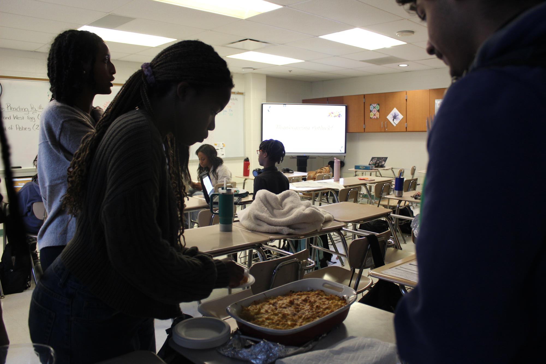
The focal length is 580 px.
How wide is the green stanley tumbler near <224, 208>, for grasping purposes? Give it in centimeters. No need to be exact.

12 cm.

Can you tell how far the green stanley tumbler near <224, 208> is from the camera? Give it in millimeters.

3087 mm.

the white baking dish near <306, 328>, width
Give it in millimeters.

194 mm.

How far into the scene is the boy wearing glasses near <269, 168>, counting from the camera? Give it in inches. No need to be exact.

162 in.

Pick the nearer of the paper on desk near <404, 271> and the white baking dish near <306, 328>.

The white baking dish.

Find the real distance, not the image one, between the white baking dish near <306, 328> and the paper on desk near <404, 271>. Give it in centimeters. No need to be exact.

82 cm.

